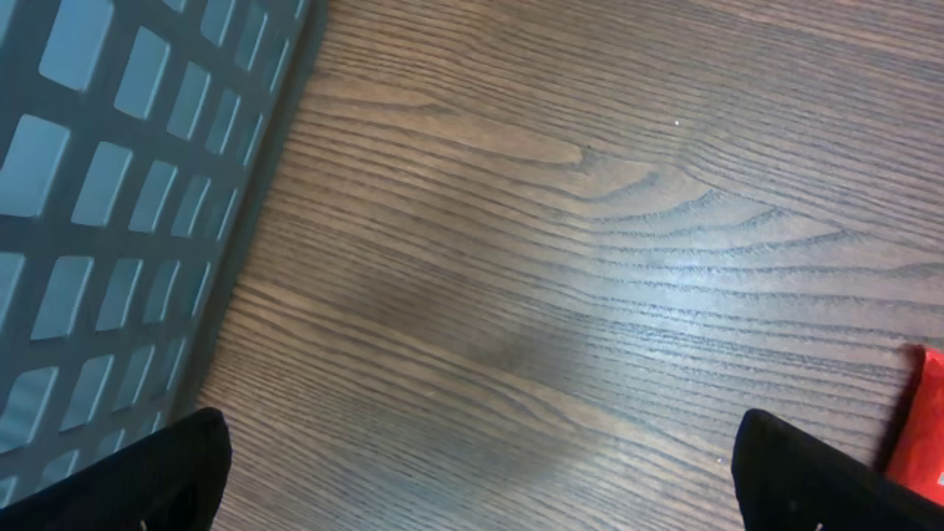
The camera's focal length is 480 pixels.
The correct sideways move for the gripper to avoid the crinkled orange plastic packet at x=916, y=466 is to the left.
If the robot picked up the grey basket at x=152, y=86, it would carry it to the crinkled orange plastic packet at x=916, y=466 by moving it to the right in the frame.
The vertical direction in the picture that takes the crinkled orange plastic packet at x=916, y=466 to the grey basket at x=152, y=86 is up.
